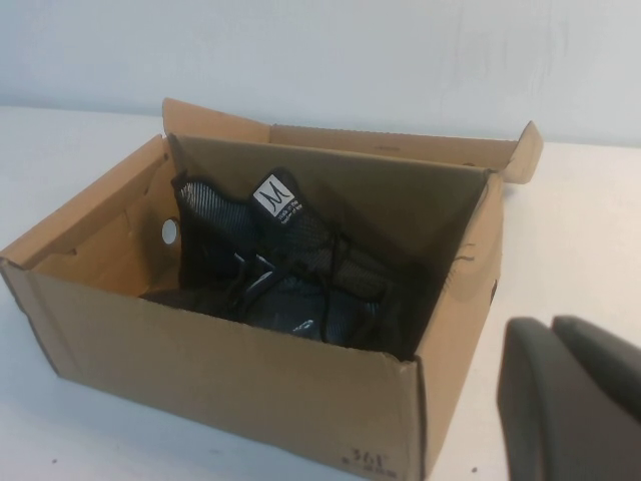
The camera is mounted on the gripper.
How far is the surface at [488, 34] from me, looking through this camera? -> 0.695 metres
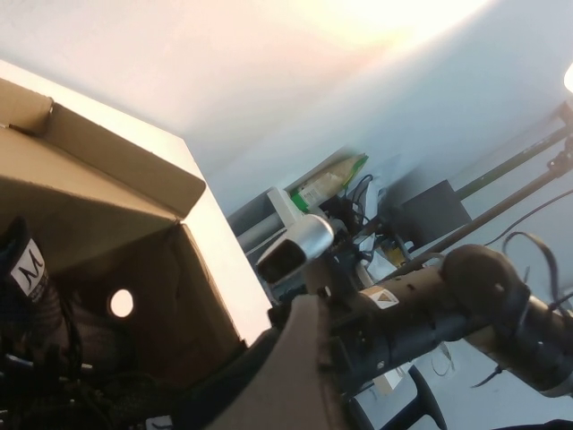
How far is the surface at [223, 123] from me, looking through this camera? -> 1.032 metres
